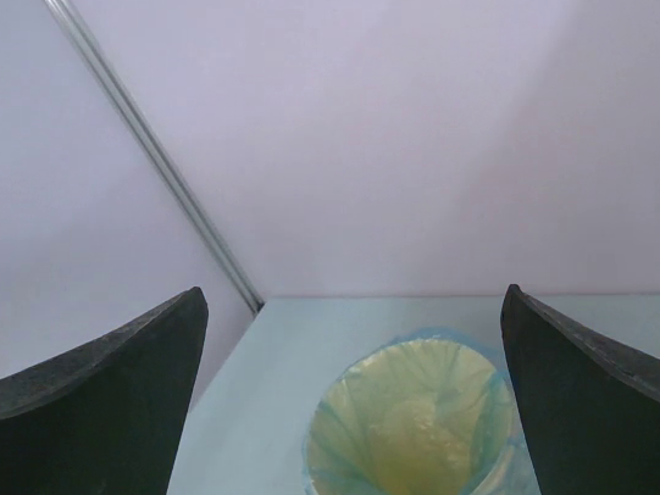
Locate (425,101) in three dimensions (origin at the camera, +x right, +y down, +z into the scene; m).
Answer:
(0.148, -0.226, 0.807)

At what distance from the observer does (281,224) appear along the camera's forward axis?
113.7cm

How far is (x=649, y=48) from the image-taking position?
631mm

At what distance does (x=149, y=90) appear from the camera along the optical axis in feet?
3.396

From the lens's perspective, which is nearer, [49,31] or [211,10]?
[211,10]

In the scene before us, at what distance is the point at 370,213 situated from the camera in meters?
1.007

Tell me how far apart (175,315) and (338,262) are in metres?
1.011

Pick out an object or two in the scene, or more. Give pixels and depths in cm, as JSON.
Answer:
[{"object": "lined bin", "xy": [409, 432], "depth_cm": 69.0}]

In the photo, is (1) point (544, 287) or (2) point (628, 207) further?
(1) point (544, 287)

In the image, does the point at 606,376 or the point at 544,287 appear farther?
the point at 544,287

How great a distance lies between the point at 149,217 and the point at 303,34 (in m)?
0.531

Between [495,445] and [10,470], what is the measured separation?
56.6cm

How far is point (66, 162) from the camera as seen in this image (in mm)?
986

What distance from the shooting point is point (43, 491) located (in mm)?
75

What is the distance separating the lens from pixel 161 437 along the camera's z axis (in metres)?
0.118

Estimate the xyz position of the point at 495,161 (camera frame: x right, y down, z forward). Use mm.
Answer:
(264, -137, 823)

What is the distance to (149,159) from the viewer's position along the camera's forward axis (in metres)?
1.134

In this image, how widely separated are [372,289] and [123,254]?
51.6 centimetres
